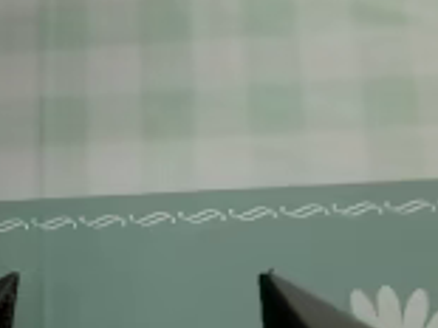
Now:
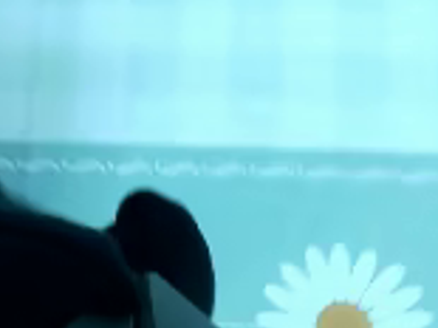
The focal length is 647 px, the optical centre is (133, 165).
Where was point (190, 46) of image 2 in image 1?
[207, 82]
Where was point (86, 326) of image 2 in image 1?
on the gripper
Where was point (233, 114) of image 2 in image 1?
[259, 151]
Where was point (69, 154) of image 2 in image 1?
[85, 207]
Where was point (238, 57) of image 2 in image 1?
[260, 90]
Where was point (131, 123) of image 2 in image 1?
[150, 169]
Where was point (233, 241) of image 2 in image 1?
hidden
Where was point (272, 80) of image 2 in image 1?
[299, 111]
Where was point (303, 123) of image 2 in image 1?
[338, 154]
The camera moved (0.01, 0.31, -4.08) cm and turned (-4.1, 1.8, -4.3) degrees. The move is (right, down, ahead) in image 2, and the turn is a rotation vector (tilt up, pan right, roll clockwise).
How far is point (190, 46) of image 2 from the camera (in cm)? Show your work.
In image 1: (207, 82)
Lens distortion: small
Corrected for the turn = (207, 82) rotated by (4.1, -1.8, 4.3) degrees = (195, 40)
Parallax in y = 40 - 46 = -6 px, too small to triangulate
Depth by eye: about 53.4 cm
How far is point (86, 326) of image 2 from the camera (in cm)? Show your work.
In image 1: it moves with the camera, so can't triangulate
Depth by eye: about 15.1 cm
